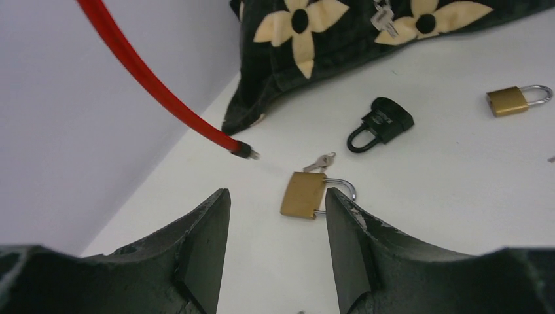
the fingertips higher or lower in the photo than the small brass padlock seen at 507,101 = lower
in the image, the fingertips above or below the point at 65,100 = below
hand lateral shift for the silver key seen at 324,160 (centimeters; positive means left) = -7
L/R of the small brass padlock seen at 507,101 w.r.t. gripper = right
